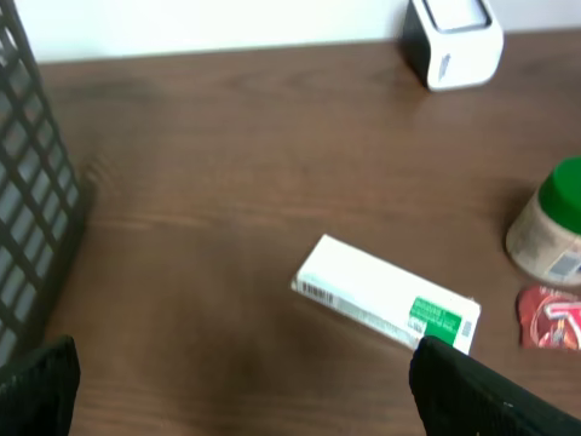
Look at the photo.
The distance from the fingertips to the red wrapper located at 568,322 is 30 cm.
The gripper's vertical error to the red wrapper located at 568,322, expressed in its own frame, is 12 cm down.
